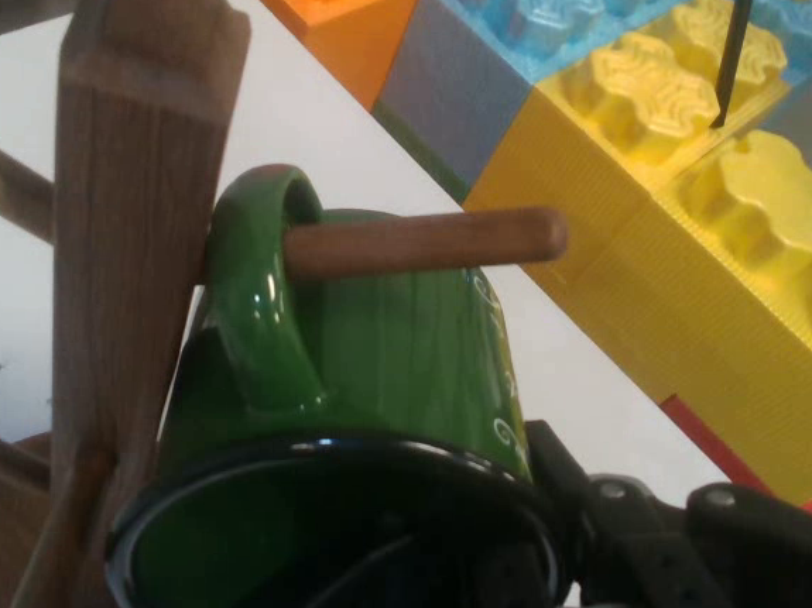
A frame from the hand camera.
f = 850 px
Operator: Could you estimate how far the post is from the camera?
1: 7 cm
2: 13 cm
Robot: 2
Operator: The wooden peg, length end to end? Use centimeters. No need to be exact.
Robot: 5 cm.
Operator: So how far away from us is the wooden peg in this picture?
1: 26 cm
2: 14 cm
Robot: 2
